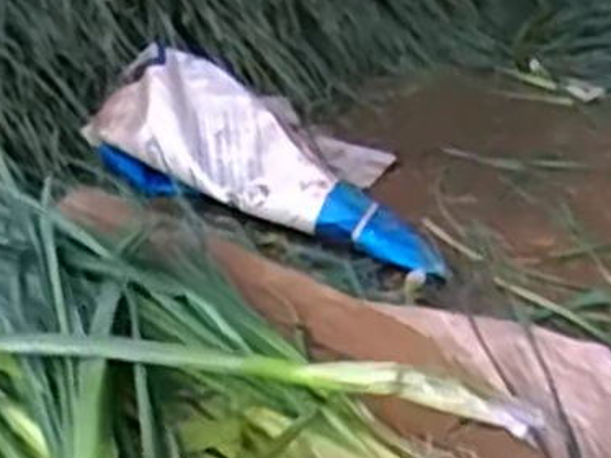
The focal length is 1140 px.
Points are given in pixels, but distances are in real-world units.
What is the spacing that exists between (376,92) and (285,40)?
23.1cm

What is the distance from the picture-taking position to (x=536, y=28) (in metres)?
2.747

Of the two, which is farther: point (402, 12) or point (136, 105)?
point (402, 12)

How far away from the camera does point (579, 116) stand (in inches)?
91.74

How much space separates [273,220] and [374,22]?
0.879 metres

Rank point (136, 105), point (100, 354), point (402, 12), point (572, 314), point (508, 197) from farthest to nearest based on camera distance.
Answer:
point (402, 12) → point (508, 197) → point (136, 105) → point (572, 314) → point (100, 354)

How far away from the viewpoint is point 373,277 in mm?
1605

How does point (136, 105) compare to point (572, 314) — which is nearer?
point (572, 314)

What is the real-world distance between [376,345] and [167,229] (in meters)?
0.208

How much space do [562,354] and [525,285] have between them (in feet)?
1.534

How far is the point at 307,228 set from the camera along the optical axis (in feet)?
5.317

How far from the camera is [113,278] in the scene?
0.754 m

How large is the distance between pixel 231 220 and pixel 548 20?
138.6cm

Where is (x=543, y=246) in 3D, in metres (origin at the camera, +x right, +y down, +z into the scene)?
(0.384, 0.027, 1.815)

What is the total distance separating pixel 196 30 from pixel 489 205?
568mm

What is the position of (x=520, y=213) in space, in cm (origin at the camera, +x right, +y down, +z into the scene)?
(36.3, -2.7, 190.7)

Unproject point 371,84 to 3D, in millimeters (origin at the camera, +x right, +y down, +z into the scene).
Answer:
(134, -291, 2295)

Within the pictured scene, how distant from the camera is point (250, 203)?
164.1cm

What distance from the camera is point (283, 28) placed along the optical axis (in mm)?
2130

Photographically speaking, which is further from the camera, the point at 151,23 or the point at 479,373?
the point at 151,23

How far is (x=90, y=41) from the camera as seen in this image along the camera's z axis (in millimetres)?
1737

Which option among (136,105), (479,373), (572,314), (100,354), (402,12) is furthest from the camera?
(402,12)

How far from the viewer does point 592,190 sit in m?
2.019
